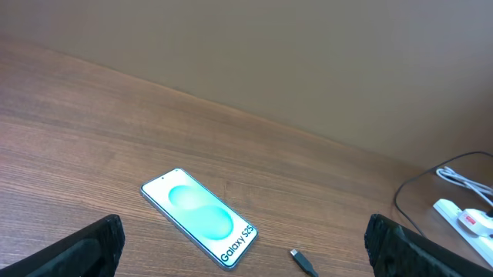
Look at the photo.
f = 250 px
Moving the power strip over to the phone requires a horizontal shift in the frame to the left.
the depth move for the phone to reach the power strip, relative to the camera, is farther
